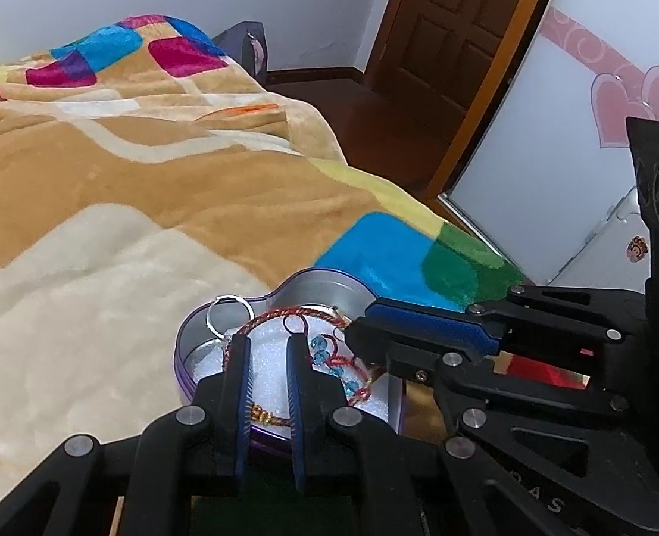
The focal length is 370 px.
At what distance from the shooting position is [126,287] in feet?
0.58

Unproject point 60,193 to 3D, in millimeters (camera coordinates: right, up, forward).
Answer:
(-165, 46, 179)

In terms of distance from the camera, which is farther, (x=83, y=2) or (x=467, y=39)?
(x=467, y=39)

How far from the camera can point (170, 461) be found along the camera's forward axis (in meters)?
0.06

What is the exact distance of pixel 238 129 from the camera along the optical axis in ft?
1.24

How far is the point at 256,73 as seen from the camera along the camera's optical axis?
47.13 inches

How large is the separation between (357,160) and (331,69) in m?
0.81

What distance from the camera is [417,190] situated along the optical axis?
4.704ft

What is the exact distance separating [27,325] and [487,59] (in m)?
1.84

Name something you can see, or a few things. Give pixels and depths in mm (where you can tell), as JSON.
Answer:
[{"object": "heart-shaped purple tin", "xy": [334, 280], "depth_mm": 185}, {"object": "silver ring", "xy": [229, 312]}, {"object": "patterned blanket", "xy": [33, 227], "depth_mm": 162}]

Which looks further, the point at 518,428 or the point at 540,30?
the point at 540,30

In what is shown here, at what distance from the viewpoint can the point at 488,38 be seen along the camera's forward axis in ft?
4.40

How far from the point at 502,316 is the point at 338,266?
0.12 meters

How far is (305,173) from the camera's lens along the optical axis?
285mm

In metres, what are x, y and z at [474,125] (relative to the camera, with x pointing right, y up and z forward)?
(0.465, 0.431, 1.020)

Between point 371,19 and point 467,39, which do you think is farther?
point 371,19

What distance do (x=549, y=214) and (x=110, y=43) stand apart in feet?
3.90

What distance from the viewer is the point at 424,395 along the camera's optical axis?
0.579 ft
